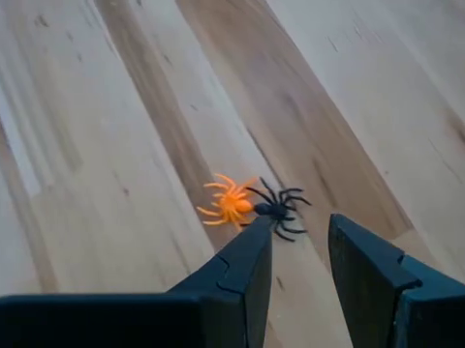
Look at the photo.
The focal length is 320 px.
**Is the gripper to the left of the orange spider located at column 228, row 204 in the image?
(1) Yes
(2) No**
2

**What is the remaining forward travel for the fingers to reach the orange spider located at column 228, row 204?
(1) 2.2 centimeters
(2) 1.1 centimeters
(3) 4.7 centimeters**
3

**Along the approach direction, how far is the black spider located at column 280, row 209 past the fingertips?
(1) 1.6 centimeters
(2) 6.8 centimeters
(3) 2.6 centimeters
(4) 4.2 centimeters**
4

